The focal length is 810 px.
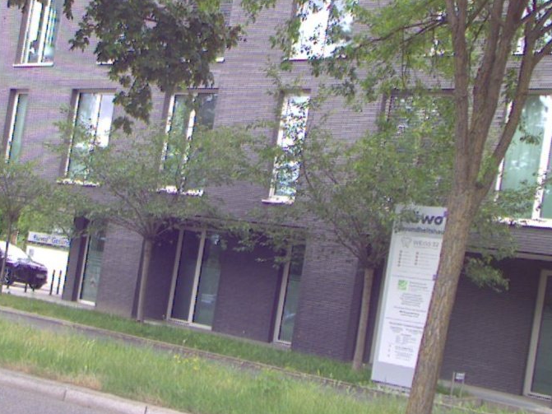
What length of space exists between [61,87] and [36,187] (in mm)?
5257

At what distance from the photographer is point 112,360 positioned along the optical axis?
32.7ft

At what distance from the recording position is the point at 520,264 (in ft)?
61.3

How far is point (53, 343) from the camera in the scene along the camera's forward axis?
1120 cm

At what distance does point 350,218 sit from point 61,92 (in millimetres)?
11598

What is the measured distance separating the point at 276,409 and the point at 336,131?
482 inches

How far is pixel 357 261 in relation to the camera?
18911mm

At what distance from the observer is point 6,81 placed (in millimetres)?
25357

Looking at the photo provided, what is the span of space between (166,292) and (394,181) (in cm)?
1043

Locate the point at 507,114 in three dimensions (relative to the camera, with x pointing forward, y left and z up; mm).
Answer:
(10186, -2686, 1033)

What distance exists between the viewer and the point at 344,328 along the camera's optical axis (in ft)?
61.6

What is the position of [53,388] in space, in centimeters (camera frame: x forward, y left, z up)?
(820, 233, -182)

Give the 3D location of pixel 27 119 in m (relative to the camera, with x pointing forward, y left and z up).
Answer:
(24.64, 7.74, 2.63)

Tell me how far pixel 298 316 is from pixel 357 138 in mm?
4210

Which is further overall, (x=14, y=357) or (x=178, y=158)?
(x=178, y=158)

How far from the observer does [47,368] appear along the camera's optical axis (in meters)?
8.69

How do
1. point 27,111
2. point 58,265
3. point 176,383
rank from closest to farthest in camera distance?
point 176,383
point 27,111
point 58,265

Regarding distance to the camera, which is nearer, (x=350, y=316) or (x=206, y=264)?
(x=350, y=316)

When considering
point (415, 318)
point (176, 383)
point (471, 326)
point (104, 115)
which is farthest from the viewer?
point (104, 115)

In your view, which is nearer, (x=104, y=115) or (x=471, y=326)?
(x=471, y=326)

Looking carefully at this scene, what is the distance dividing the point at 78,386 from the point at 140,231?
9.53 m

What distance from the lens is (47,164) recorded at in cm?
2398

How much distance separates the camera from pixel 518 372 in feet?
60.1
